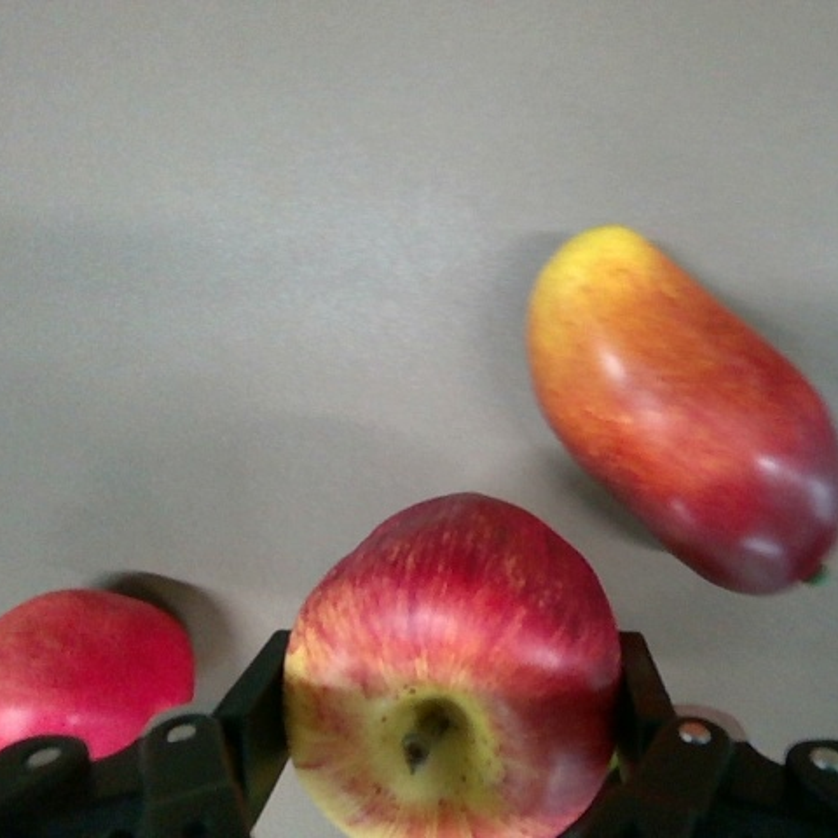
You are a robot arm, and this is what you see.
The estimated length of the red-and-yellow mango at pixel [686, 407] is 12 cm.
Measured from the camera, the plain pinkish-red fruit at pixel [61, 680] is 22 cm away.
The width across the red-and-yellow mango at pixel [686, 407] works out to 6 cm.
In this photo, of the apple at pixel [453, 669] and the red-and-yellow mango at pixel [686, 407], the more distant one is the red-and-yellow mango.
